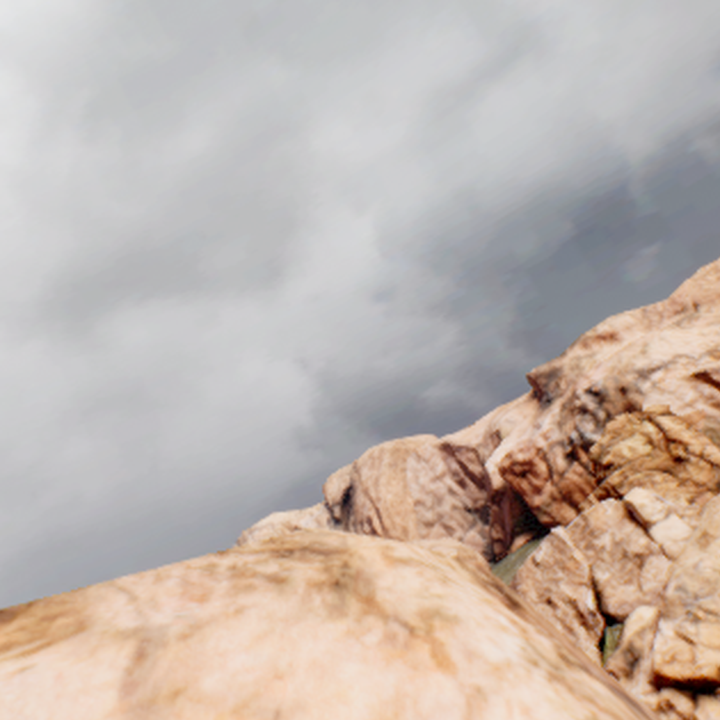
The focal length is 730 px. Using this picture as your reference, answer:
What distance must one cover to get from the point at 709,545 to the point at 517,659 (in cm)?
3976

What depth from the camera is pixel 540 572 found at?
146 feet

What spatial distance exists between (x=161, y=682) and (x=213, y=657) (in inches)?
14.2

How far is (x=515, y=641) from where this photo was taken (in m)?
5.14

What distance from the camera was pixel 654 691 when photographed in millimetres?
35141

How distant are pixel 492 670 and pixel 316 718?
1.20 m

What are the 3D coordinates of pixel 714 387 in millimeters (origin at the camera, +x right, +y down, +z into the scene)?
(21531, 1567, 46355)

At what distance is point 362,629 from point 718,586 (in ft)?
118

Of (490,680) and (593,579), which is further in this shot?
(593,579)

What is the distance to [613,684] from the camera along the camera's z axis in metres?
5.80

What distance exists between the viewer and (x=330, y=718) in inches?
164

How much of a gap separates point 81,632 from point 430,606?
234 centimetres

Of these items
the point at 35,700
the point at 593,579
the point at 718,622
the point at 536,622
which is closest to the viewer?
the point at 35,700

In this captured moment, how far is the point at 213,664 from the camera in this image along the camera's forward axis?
446 cm

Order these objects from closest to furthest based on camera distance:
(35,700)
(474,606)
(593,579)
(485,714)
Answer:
(35,700) < (485,714) < (474,606) < (593,579)

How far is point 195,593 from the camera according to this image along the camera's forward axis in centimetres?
515

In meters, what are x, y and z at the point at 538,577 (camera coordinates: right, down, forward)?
(10.33, 12.69, 44.67)

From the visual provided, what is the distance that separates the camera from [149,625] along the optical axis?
15.6ft

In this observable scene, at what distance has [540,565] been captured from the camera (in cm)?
4467

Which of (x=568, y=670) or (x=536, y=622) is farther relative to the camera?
(x=536, y=622)

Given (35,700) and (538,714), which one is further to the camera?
(538,714)

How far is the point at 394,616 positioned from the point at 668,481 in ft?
146

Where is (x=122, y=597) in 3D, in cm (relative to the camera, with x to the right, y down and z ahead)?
(-166, 163, 507)
